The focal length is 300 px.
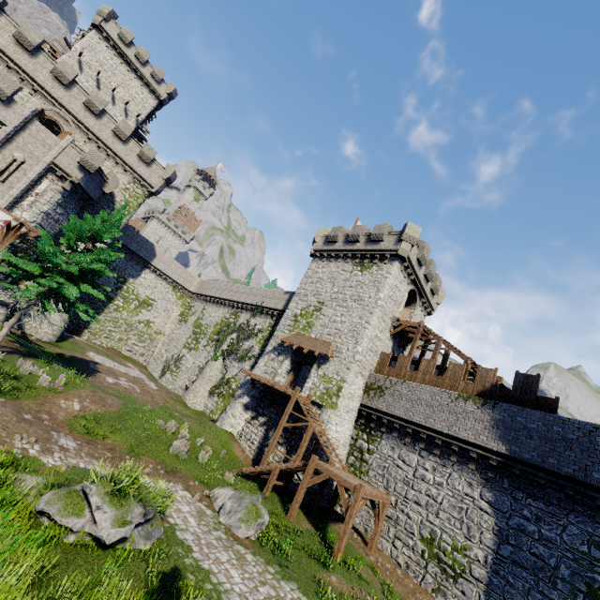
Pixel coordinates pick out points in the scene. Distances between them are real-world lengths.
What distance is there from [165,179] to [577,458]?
4219 centimetres

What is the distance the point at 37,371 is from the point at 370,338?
21327 millimetres

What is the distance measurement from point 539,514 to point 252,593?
13.0 meters

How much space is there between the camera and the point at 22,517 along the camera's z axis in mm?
6973

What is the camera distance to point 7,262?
25547mm

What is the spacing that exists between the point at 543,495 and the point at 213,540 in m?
14.4

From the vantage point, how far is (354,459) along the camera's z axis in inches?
850

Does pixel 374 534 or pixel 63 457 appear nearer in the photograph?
pixel 63 457

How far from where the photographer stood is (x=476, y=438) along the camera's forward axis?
53.9 ft

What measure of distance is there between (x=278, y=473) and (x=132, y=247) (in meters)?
36.6

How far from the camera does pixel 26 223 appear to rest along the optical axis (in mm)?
17312

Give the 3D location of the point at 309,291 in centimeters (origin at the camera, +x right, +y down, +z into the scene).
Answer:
(98, -89, 2997)

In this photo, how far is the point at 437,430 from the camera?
59.3 feet

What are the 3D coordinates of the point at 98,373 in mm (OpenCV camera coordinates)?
(-18203, 6662, 27156)

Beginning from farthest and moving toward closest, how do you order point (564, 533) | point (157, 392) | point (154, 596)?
point (157, 392) > point (564, 533) > point (154, 596)

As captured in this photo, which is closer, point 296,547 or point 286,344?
point 296,547

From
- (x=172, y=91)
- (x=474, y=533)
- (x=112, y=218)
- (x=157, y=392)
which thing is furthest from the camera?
(x=172, y=91)

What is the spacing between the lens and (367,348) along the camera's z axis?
2375cm

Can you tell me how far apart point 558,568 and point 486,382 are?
8.50m

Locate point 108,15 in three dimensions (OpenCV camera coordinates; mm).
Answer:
(-24724, -36693, 38688)

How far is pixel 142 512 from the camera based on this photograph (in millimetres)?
8680

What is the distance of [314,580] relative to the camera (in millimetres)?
11375

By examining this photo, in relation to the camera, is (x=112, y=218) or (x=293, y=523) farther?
(x=112, y=218)
